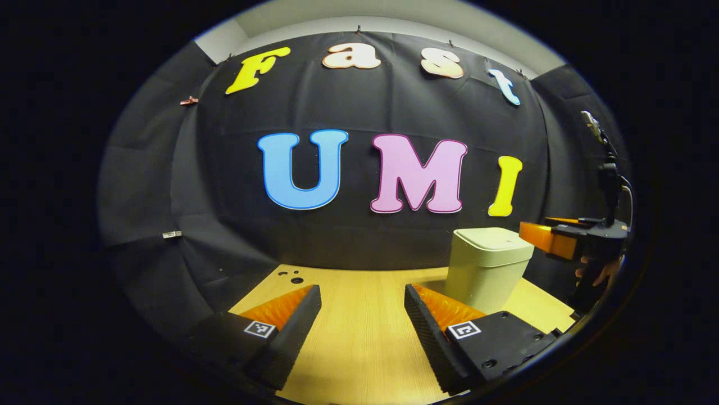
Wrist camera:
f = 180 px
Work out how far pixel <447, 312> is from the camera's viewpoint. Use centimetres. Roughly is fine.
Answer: 9cm
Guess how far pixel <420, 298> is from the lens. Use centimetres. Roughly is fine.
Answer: 12cm
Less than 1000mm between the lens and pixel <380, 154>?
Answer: Yes
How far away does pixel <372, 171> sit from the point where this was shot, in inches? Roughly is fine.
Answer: 24in
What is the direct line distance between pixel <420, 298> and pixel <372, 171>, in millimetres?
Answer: 542mm
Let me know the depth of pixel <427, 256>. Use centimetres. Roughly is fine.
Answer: 71cm
